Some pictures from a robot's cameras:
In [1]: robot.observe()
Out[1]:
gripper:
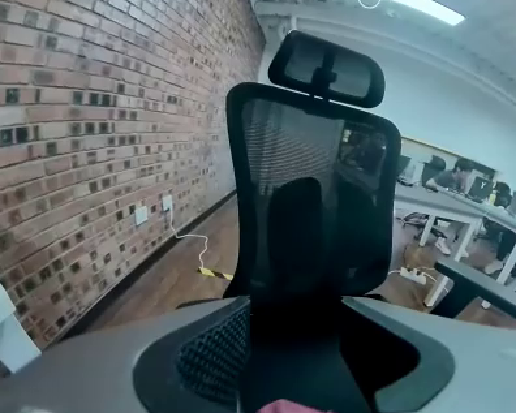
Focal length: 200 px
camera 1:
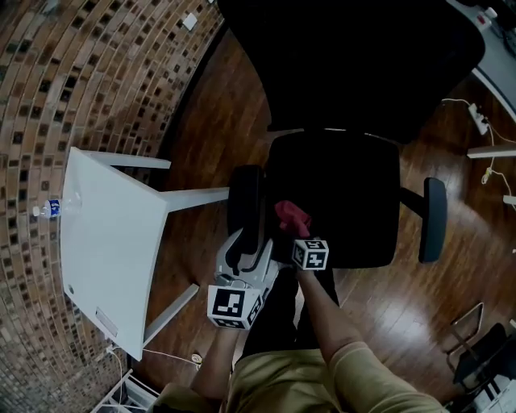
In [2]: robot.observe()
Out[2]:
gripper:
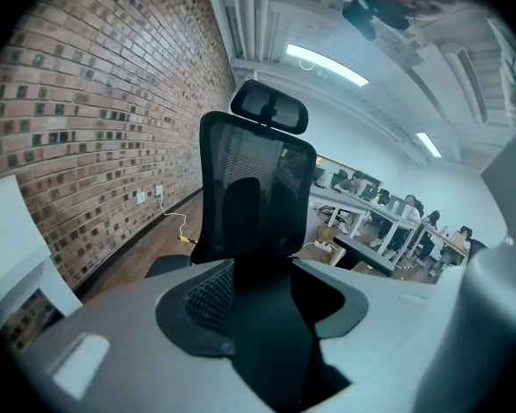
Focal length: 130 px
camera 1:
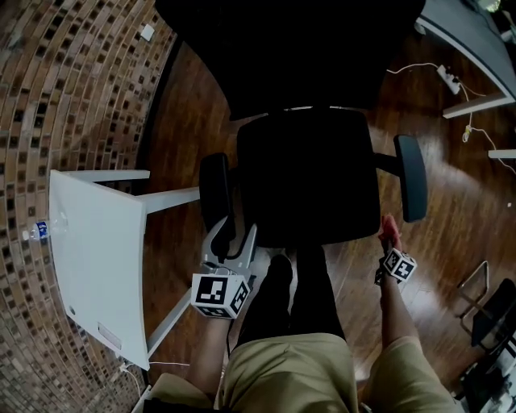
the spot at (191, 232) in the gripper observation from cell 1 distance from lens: 1.7m
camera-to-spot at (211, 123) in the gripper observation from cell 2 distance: 0.4m
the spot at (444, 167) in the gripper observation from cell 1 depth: 2.0m
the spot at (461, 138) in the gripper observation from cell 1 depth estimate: 2.1m
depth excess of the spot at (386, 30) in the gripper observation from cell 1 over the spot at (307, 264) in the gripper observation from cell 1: 1.0m
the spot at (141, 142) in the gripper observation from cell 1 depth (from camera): 1.0m
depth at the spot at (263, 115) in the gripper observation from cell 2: 0.5m
